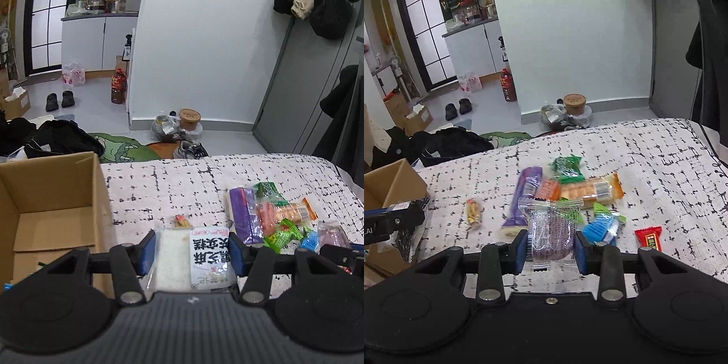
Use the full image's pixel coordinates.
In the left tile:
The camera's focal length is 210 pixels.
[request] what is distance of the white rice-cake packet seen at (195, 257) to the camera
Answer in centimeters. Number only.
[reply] 12.9
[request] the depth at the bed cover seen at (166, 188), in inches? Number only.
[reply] 13.8
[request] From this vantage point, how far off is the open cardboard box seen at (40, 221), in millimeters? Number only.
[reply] 257
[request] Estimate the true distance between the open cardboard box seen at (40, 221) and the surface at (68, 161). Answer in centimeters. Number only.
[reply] 10.9
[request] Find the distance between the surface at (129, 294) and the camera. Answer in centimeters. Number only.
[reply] 6.1
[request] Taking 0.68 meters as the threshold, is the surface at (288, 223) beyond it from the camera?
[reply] No.
